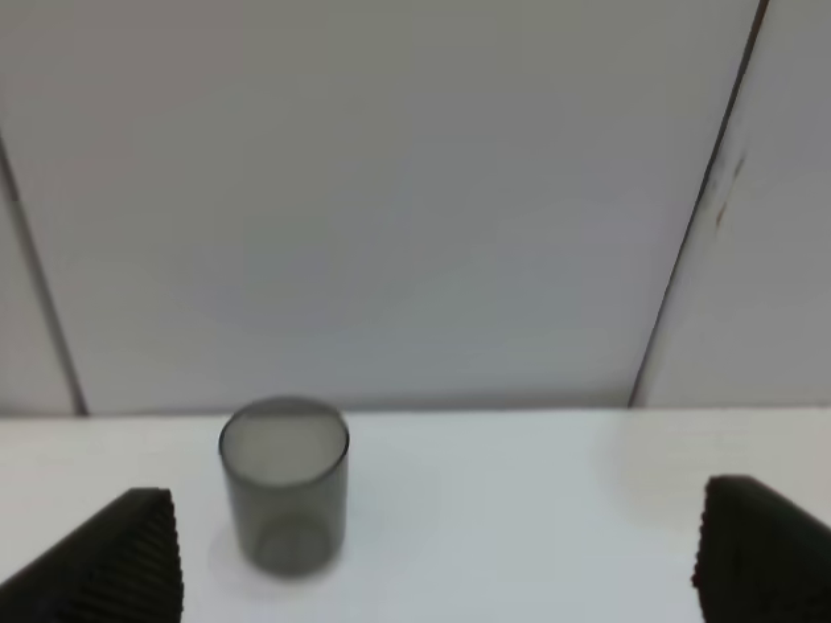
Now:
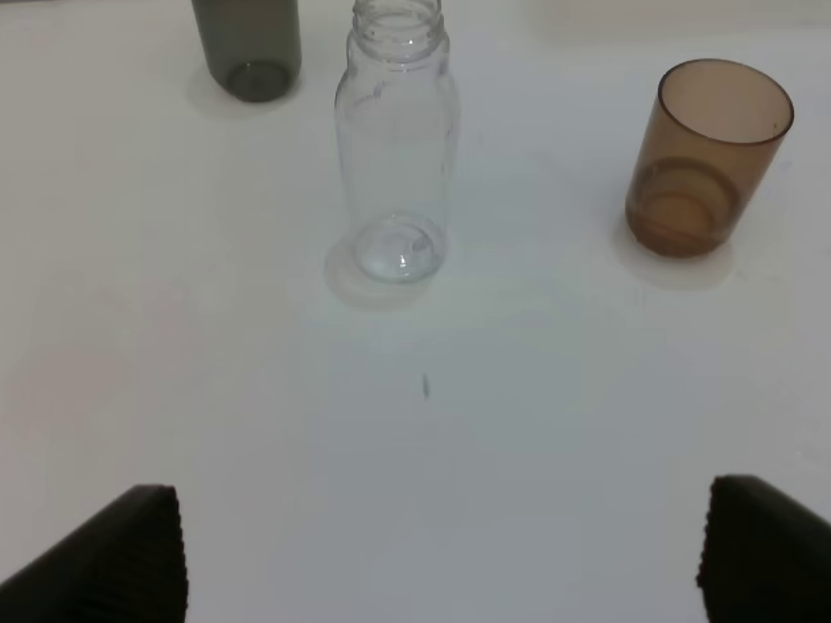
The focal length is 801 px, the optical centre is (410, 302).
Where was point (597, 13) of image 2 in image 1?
[662, 502]
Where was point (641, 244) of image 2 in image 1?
out of view
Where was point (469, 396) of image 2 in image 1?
out of view
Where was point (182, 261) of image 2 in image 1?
out of view
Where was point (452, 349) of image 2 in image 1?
out of view
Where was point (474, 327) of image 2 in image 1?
out of view
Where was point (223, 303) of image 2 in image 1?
out of view
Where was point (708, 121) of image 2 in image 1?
out of view
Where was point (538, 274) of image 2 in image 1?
out of view
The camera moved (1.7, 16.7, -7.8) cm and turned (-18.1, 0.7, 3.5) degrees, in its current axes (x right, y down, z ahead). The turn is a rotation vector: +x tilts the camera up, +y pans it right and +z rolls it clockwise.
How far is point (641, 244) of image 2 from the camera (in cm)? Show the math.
Match in image 1: out of view, so can't triangulate
Estimated depth ≈ 45.5 cm
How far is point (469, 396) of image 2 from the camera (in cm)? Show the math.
Match in image 1: out of view, so can't triangulate
Estimated depth ≈ 38.9 cm
